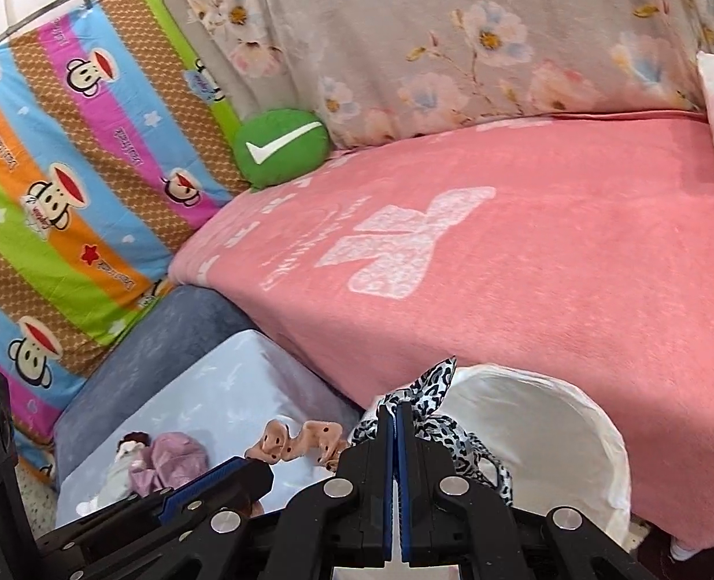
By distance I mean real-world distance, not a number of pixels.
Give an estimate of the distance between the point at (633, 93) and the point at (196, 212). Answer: roughly 1.304 meters
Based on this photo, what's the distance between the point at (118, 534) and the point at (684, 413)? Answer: roughly 0.366 meters
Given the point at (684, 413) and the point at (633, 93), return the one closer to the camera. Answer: the point at (684, 413)
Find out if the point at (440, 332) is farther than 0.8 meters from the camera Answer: no
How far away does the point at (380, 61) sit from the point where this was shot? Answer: roughly 0.848 meters
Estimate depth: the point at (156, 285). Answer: roughly 1.100 meters
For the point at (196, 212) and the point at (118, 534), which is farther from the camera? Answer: the point at (196, 212)
